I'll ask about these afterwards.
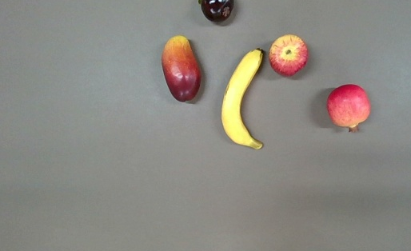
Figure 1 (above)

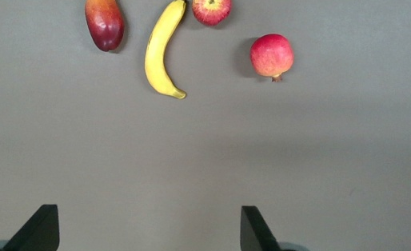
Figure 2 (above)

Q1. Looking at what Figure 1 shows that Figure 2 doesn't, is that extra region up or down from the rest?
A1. up

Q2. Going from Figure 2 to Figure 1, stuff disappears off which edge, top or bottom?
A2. bottom

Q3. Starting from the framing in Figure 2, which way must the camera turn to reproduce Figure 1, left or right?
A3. left

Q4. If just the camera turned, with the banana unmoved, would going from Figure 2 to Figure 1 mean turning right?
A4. no

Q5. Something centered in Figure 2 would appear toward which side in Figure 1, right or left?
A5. right

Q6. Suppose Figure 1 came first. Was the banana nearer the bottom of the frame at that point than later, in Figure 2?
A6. yes

